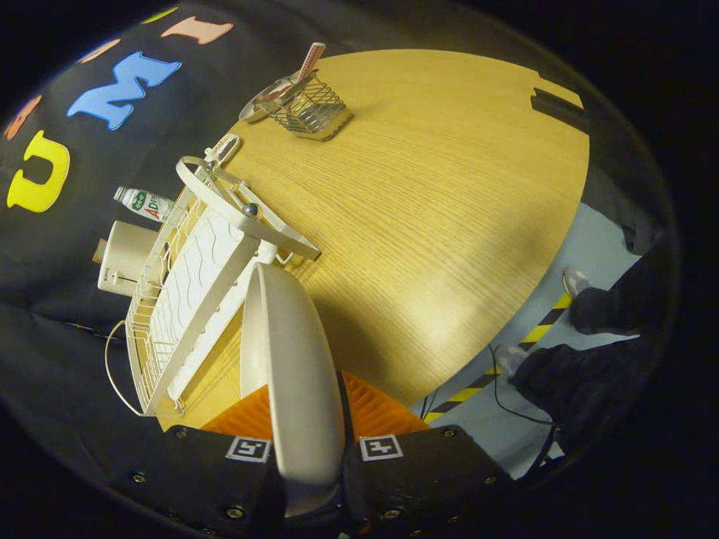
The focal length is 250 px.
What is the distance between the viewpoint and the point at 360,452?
5.7cm

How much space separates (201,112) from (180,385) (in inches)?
35.57

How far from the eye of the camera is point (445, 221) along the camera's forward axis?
0.550ft

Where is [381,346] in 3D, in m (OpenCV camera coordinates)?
(0.016, 0.060, 0.160)

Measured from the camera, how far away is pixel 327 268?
20.5 centimetres

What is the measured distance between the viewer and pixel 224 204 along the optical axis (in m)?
0.141

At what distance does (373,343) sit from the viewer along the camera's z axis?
16.3 centimetres

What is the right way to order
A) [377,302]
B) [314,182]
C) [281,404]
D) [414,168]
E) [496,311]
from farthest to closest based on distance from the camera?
[314,182] → [414,168] → [377,302] → [496,311] → [281,404]

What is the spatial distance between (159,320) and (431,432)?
511mm

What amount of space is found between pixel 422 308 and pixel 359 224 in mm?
96

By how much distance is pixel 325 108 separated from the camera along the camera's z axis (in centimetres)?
23.7

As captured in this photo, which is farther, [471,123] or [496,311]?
[471,123]

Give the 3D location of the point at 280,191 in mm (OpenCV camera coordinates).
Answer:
(-97, -116, 287)

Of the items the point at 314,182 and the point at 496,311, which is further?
the point at 314,182

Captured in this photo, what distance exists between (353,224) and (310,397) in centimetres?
16.6

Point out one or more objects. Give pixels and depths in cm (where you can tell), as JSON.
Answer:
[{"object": "bottle", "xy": [144, 204], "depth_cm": 35.5}, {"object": "cream plate", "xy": [293, 358], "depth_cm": 8.3}, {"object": "white dish rack", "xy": [186, 299], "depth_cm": 31.2}, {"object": "wooden table", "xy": [434, 209], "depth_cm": 17.5}, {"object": "white cylinder-shaped container", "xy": [123, 258], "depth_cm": 31.7}, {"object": "wire basket", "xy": [309, 108]}]

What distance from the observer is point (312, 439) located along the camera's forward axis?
6.1cm

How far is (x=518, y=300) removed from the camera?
0.126 m
